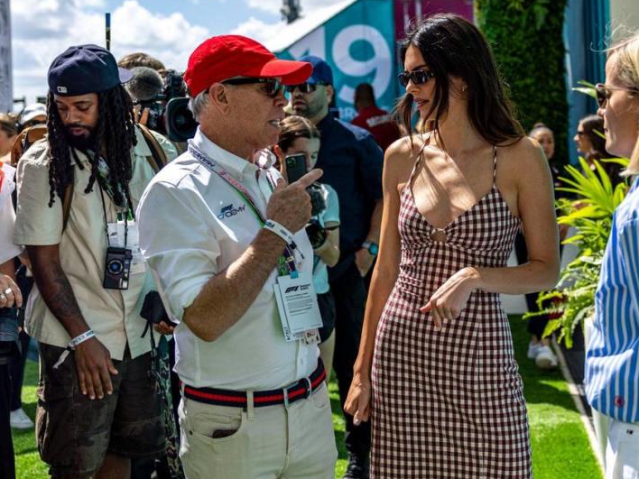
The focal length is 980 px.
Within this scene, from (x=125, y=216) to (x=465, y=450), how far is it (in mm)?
1526

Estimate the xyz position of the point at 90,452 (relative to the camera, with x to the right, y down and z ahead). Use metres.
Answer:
(-0.85, 0.79, 3.65)

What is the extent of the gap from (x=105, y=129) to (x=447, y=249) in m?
1.46

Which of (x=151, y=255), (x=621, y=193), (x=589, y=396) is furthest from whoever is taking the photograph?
(x=621, y=193)

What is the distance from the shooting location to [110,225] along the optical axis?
3.68 meters

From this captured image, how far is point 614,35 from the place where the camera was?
2.55 meters

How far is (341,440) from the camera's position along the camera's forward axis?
6.23 meters

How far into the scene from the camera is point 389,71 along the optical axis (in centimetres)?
1432

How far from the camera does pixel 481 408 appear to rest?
10.2 ft

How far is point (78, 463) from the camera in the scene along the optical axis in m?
3.62

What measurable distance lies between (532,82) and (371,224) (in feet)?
20.1

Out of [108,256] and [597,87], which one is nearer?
[597,87]

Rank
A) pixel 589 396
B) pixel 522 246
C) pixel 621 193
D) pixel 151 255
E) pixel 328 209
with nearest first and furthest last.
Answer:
1. pixel 589 396
2. pixel 151 255
3. pixel 328 209
4. pixel 621 193
5. pixel 522 246

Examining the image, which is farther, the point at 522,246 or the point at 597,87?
the point at 522,246

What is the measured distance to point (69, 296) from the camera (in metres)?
3.58

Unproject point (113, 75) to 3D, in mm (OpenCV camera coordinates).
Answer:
(-779, -621, 3718)

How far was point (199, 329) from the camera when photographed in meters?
2.62

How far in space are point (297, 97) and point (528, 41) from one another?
612cm

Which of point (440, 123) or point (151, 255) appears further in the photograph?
point (440, 123)

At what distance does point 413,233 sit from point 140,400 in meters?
1.35

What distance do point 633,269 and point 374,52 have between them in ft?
41.3

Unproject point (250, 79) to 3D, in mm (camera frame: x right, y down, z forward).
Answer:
(-198, -458, 2815)

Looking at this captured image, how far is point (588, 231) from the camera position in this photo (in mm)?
5433
